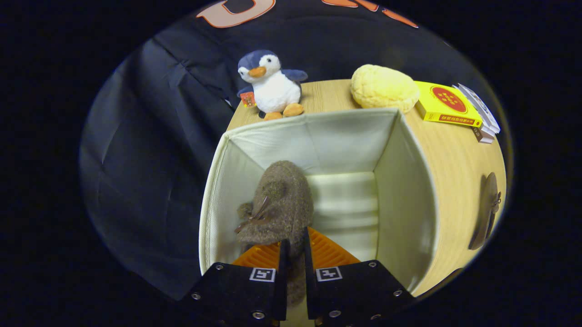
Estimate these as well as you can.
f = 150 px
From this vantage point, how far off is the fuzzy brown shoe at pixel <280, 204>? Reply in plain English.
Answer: Approximately 5.4 inches.
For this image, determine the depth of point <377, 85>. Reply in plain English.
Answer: Around 8.6 inches.
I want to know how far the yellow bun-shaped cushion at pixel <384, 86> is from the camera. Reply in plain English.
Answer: 8.3 inches or so.
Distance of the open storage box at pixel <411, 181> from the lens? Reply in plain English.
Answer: 4.1 inches.
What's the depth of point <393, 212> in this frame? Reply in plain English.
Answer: That's 5.7 inches.
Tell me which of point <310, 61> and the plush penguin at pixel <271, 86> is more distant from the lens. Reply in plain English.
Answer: I'd go with point <310, 61>.
